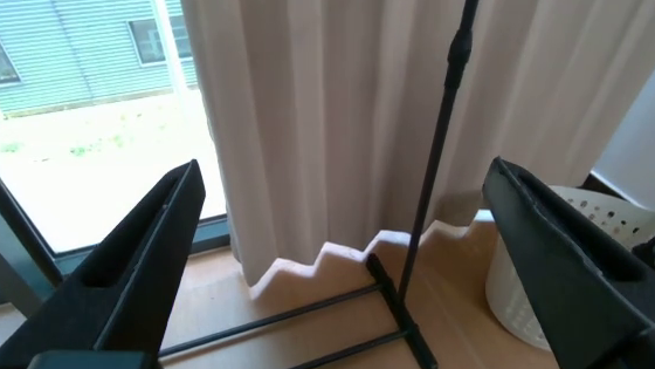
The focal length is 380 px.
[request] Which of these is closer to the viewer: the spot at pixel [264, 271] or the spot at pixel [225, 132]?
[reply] The spot at pixel [225, 132]
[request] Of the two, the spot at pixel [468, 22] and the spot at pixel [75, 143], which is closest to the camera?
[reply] The spot at pixel [468, 22]
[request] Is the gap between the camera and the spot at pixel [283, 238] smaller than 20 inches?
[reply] No
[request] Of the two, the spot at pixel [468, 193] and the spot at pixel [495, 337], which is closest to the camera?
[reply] The spot at pixel [495, 337]
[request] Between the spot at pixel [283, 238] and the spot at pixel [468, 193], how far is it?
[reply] 25.2 inches
